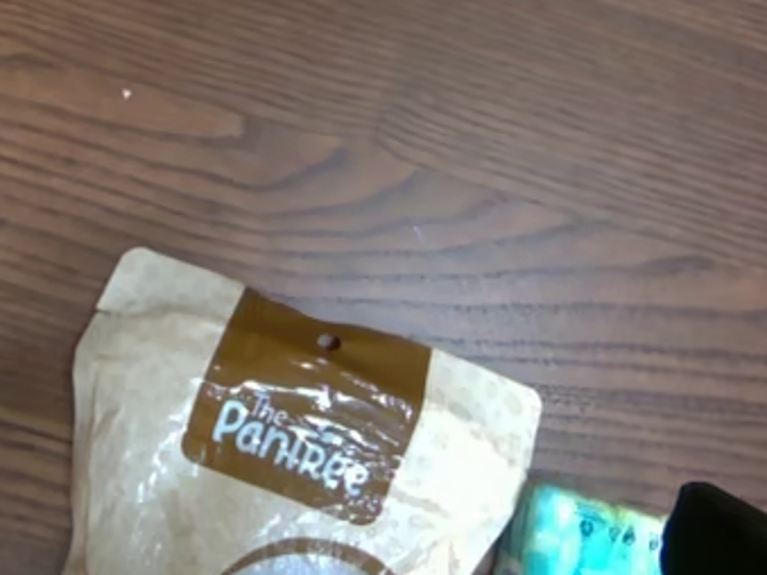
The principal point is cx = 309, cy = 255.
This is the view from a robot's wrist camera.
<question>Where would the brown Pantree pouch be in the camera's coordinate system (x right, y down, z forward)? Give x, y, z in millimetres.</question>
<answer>(-2, 62, 229)</answer>
